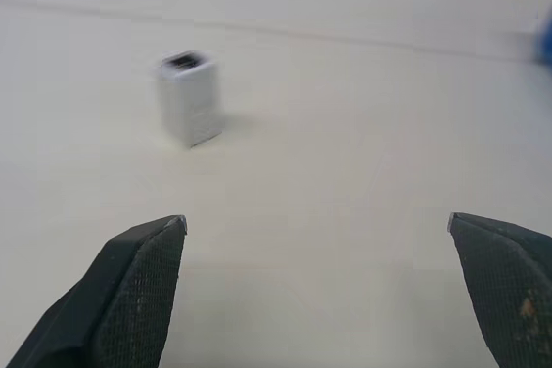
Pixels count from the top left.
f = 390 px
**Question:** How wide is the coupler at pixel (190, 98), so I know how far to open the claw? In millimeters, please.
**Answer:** 25 mm

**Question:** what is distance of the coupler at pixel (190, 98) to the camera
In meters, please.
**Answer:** 0.157 m

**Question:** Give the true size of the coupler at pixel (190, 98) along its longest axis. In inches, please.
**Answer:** 1.6 in

